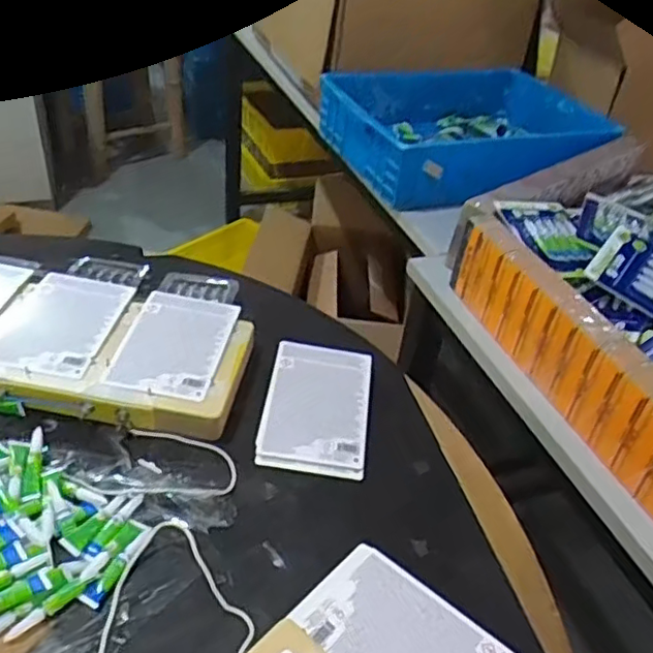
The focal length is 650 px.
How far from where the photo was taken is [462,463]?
716 millimetres

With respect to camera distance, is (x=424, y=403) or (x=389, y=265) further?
(x=389, y=265)

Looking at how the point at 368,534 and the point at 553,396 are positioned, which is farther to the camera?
the point at 553,396

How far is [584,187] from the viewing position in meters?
1.094

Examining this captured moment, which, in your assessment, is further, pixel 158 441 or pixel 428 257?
pixel 428 257

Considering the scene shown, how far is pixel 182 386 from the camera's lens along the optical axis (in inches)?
27.88

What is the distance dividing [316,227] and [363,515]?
125.7 centimetres

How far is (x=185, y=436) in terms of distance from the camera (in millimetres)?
698

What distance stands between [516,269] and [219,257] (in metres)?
1.572

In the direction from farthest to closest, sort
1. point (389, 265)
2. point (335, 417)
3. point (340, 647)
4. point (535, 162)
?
point (389, 265) > point (535, 162) > point (335, 417) > point (340, 647)

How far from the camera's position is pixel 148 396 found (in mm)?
693

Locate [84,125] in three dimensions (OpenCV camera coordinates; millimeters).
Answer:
(-974, -808, 2629)

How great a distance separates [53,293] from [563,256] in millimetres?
659

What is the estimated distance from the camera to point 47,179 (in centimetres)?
244.2

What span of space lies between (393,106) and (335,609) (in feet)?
3.658

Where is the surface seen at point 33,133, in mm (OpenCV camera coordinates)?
(-1053, -692, 2350)

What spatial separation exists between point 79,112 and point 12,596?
2.459m

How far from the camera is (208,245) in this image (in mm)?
2259

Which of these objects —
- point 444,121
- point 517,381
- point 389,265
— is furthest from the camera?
point 389,265

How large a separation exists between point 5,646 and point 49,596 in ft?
0.148

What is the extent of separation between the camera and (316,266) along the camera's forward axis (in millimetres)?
1790

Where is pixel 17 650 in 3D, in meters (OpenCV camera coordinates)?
(-0.242, 0.254, 0.512)

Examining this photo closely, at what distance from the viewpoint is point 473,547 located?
648 millimetres
